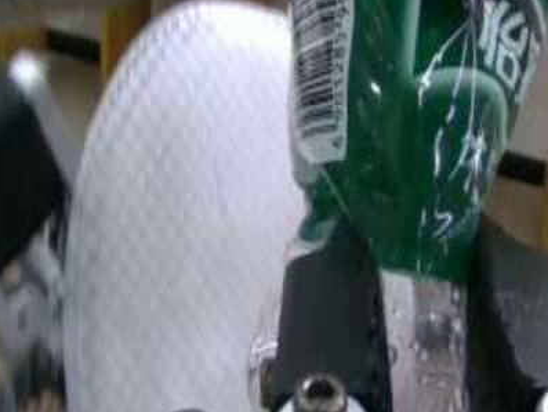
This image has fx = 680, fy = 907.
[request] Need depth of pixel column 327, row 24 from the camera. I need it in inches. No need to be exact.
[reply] around 5 in
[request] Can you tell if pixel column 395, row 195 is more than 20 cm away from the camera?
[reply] no
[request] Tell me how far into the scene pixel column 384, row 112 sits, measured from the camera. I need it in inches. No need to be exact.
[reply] around 5 in
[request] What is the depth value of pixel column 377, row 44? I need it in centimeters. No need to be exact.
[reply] around 12 cm
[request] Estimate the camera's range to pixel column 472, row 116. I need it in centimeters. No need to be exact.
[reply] around 12 cm
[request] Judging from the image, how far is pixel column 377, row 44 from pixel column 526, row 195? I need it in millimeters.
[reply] around 1539 mm
